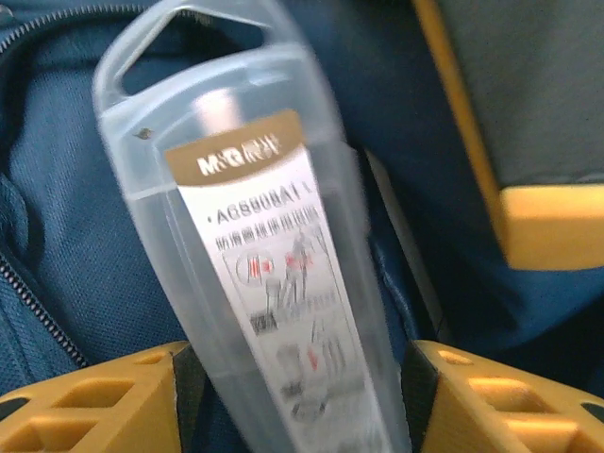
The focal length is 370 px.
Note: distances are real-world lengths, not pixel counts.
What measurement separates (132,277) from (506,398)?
4.44 inches

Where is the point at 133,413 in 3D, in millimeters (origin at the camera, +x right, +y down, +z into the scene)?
(-28, 31, 60)

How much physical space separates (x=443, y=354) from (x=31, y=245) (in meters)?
0.131

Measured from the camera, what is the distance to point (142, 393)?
0.066 meters

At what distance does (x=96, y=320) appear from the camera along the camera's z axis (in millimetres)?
120

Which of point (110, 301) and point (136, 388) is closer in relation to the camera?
point (136, 388)

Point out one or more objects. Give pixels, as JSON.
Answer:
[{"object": "clear plastic case", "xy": [255, 236]}]

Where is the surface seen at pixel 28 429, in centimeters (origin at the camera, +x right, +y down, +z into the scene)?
(-4.3, 3.2, 5.7)

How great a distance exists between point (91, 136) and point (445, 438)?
14.1cm

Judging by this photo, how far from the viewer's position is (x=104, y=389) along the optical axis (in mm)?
72

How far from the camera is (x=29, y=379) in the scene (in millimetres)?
107

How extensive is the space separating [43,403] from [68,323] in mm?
65

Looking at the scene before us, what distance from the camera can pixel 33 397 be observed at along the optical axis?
64 mm

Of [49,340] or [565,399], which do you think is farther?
[49,340]

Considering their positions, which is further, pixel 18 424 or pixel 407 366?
pixel 407 366

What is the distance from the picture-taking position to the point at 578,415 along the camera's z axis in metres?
0.059

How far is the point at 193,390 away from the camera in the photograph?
88mm

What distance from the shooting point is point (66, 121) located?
0.130 meters
